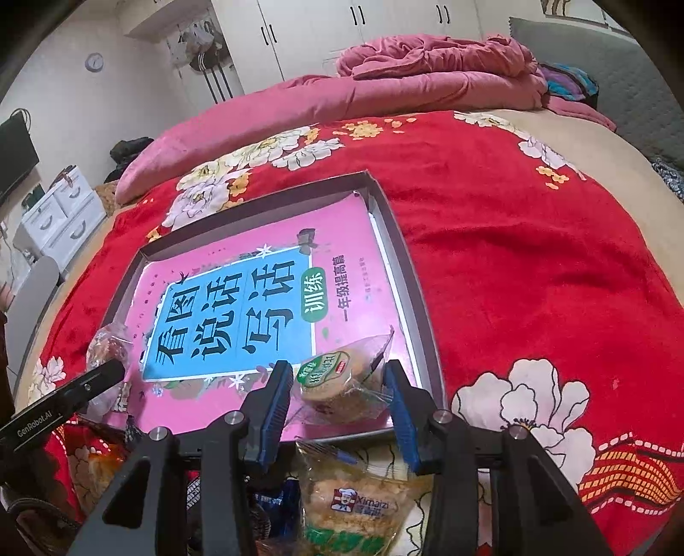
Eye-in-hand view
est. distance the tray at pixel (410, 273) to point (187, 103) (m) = 3.613
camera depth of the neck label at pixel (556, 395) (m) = Not visible
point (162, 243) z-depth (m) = 0.271
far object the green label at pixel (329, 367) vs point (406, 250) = point (406, 250)
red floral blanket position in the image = (534, 256)
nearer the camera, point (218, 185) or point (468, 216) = point (468, 216)
